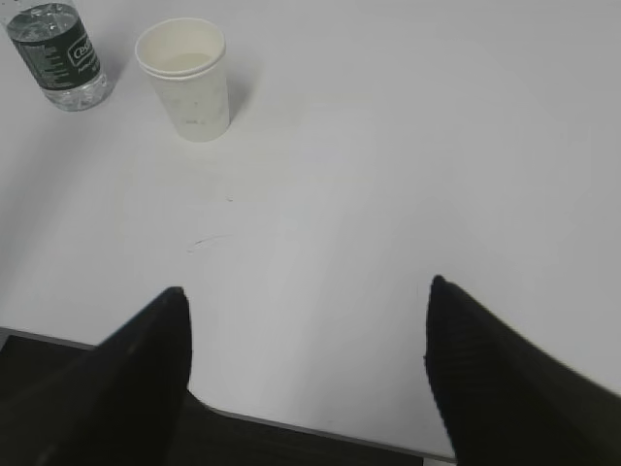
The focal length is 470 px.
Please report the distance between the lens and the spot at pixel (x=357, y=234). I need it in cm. That's 39.7cm.
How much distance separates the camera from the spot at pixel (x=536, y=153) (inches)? 17.6in from the camera.
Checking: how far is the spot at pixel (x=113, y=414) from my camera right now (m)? It's roughly 0.075m from the lens.
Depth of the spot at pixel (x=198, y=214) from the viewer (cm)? 41.2cm or so.
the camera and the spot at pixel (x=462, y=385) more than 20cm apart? no
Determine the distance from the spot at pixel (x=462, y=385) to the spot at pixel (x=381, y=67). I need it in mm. 468mm or so.
